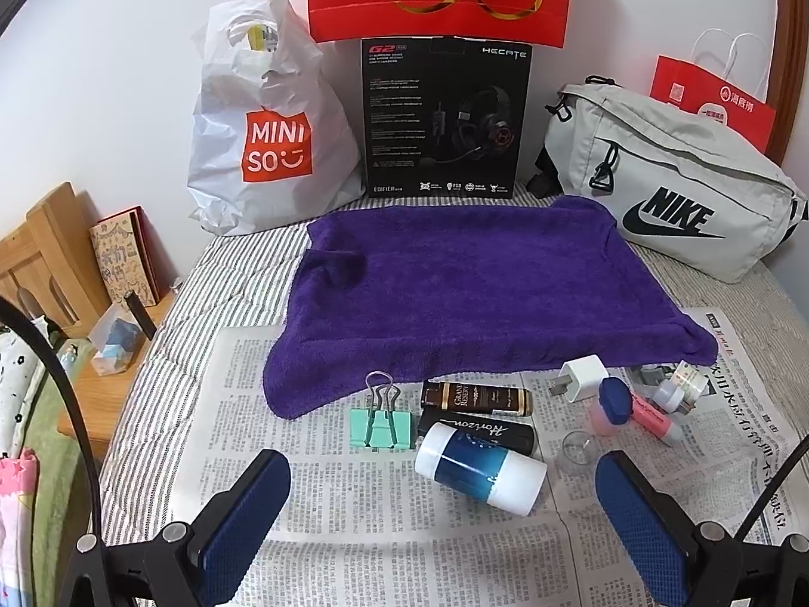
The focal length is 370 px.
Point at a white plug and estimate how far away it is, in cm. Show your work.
Pixel: (580, 379)
Edges: (572, 360), (583, 398)
Size in pixels = √((583 - 572)² + (398 - 360)²) = 40 px
Physical size ≈ 3.0 cm
Distance from the camera = focal length × physical size / size in pixels = 370 × 3.0 / 40 = 27.8 cm
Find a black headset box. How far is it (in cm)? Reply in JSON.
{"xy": [444, 102], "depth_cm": 38.6}
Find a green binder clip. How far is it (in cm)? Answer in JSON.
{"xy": [377, 428], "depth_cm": 24.2}
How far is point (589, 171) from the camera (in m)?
0.403
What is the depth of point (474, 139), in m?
0.429
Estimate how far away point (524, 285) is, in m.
0.357
